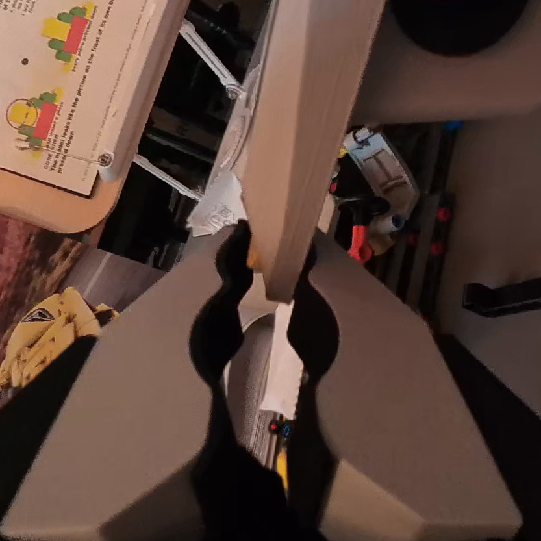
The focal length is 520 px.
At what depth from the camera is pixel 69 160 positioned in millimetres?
492

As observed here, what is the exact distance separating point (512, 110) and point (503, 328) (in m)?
0.101

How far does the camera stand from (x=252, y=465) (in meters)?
0.214

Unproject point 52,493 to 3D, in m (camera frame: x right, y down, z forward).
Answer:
(-0.028, 0.029, 0.067)

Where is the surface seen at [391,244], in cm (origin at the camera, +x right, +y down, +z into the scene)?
(5.6, -1.2, 24.1)

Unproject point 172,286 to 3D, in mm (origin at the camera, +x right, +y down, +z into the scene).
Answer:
(-20, 3, 109)

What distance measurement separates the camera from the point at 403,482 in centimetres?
6.9

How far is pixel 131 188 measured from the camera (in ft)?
6.632

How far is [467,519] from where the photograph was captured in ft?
0.212

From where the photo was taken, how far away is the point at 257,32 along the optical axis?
3520 mm

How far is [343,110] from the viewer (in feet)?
0.303

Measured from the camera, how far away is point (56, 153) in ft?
1.619

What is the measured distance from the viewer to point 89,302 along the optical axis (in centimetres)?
46.6
